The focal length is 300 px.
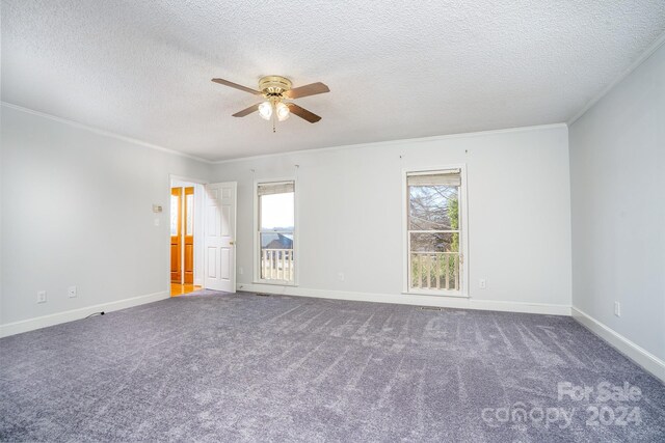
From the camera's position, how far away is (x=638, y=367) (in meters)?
2.39

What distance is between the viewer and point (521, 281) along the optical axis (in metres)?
4.05

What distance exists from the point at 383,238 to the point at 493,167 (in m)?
1.87

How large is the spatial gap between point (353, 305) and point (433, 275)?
1.49 metres

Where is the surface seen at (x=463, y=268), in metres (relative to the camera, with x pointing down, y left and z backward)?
(0.68, -1.91, -4.29)

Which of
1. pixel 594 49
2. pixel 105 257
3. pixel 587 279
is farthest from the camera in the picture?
pixel 105 257

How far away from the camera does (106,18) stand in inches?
76.4

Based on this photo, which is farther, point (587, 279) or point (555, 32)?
point (587, 279)

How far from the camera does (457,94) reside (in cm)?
308

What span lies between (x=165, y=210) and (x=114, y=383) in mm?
3420

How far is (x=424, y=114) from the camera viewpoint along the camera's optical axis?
3.62 m

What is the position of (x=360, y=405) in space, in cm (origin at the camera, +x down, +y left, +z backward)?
(119, -18, -192)

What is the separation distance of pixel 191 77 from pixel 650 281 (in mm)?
4240

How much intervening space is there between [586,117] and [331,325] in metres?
3.83

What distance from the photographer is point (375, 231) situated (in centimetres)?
477

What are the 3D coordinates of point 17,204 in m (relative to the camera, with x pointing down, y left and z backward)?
(-0.19, 3.55, -3.32)

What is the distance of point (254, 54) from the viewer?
2.36 m

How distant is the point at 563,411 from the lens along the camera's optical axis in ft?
6.04

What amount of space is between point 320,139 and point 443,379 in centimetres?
359

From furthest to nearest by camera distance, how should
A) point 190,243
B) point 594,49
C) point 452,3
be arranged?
1. point 190,243
2. point 594,49
3. point 452,3

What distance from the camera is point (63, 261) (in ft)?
12.2

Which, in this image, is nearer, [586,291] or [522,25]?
[522,25]

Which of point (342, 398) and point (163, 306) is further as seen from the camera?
point (163, 306)
